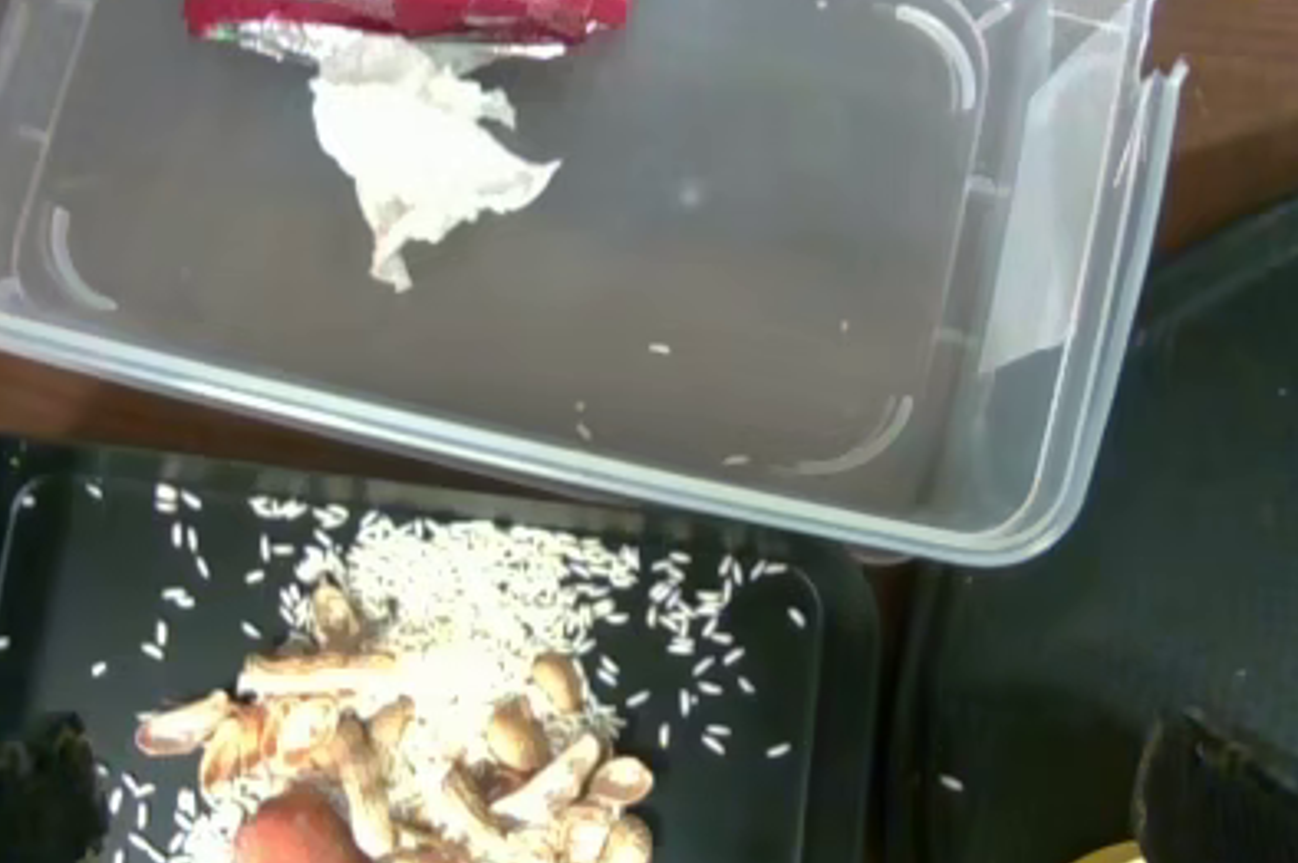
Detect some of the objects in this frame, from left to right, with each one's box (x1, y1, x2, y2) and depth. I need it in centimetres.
brown mushroom: [135, 692, 234, 758]; 31.5 cm
crumpled white tissue: [310, 36, 560, 290]; 29.3 cm

